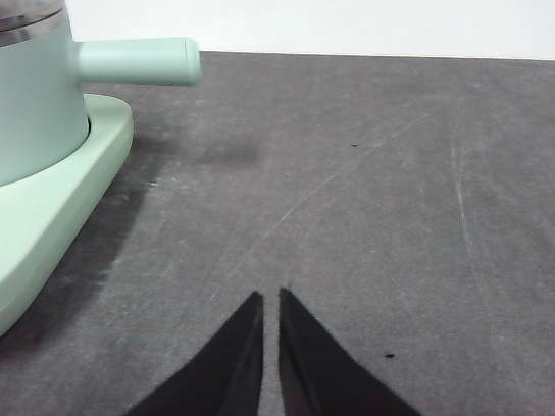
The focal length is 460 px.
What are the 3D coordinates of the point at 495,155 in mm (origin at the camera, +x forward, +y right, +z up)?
(443, 207, 50)

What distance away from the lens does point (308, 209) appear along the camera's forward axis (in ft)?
1.185

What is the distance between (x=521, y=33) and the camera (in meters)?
0.668

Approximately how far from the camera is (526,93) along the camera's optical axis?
0.580 metres

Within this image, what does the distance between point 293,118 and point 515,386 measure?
338 mm

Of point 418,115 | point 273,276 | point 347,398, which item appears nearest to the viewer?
point 347,398

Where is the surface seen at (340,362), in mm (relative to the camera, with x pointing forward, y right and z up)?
(85, 11, -28)

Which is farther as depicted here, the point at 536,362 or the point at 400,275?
the point at 400,275

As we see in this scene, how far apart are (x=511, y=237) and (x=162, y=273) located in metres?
0.249

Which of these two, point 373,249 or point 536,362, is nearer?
point 536,362

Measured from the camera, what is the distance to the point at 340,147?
0.449 m

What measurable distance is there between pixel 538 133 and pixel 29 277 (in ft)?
1.586

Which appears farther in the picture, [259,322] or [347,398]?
[259,322]

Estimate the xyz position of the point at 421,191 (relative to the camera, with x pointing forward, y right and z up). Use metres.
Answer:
(0.388, 0.121, 0.014)

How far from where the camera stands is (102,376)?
236mm

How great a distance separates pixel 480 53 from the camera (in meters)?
0.686

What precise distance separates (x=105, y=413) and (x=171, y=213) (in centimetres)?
16.1

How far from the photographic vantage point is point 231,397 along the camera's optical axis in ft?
0.248

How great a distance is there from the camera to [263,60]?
2.178 ft

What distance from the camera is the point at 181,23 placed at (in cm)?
67.3

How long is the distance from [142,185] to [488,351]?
0.913 ft

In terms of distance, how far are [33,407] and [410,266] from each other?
9.11 inches

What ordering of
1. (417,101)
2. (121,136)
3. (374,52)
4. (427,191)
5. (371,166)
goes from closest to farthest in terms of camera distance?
(121,136) < (427,191) < (371,166) < (417,101) < (374,52)
